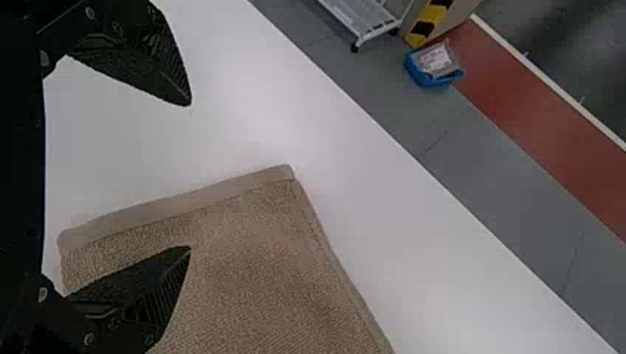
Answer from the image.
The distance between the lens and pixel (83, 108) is 25 cm.
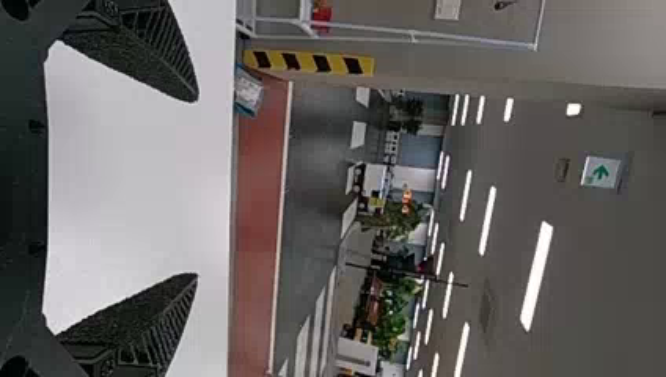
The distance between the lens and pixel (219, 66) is 43 cm.
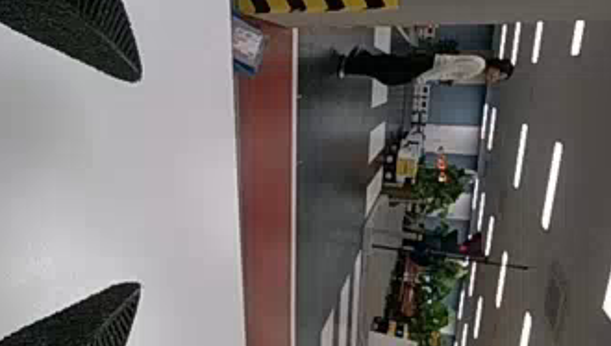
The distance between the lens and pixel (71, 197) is 25 cm.
